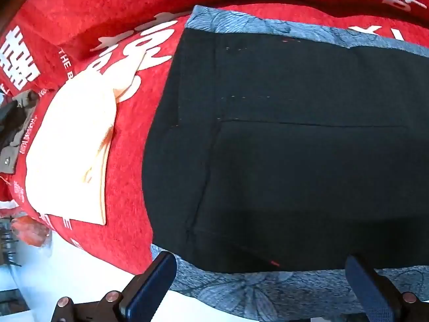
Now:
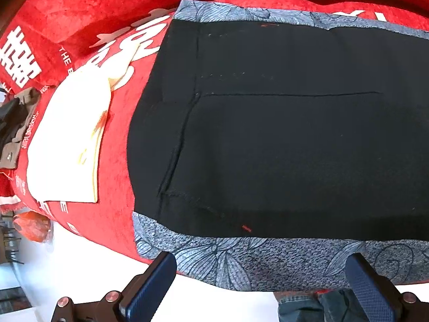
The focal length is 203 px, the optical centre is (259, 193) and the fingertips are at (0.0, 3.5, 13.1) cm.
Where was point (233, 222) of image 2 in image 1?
[262, 258]
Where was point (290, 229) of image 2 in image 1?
[316, 263]
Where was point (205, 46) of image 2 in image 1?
[223, 61]
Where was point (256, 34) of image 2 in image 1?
[277, 50]
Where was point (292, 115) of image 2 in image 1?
[320, 148]
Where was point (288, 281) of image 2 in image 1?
[313, 310]
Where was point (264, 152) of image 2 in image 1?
[293, 188]
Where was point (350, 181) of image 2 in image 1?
[373, 216]
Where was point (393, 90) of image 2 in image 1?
[415, 120]
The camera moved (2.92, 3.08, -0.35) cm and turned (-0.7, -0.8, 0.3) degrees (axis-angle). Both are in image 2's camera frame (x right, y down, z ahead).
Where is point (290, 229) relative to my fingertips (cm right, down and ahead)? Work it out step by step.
In image 1: (316, 263)
Lens distortion: too large to triangulate
Estimated depth ≈ 18.5 cm
Right of the camera = (x − centre x) × depth ÷ focal length = (290 − 259) × 18.5 ÷ 203 = 2.8 cm
Down from the camera = (y − centre y) × depth ÷ focal length = (229 − 193) × 18.5 ÷ 203 = 3.3 cm
Offset = (right, down, depth) − fingertips = (2.8, 3.3, 18.5) − (0.0, 3.5, 13.1) = (2.8, -0.2, 5.4) cm
Between the fingers? no
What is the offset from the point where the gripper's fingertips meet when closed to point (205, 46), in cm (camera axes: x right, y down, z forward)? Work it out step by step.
In image 1: (223, 61)
Lens distortion: too large to triangulate
Estimated depth ≈ 20.2 cm
Right of the camera ≈ -6.9 cm
Down from the camera ≈ -18.8 cm
Offset = (right, down, depth) − fingertips = (-6.9, -18.8, 20.2) − (0.0, 3.5, 13.1) = (-6.9, -22.3, 7.1) cm
Between the fingers? no
